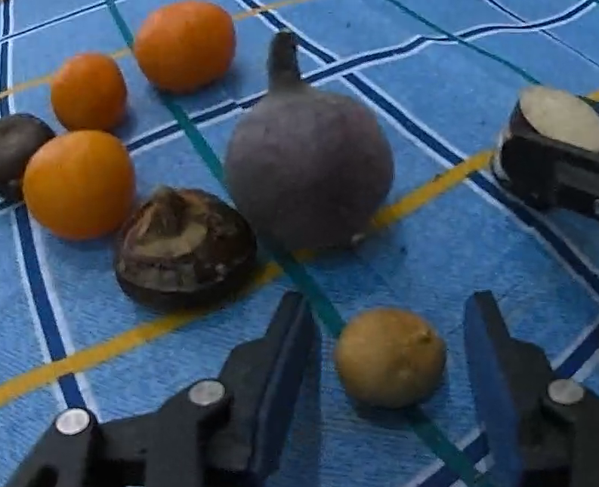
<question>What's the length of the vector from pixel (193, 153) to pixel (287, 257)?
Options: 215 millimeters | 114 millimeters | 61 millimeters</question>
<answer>61 millimeters</answer>
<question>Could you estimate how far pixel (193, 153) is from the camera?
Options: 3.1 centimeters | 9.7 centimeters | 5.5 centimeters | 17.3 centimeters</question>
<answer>17.3 centimeters</answer>
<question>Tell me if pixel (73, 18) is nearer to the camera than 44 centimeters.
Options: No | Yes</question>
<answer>Yes</answer>
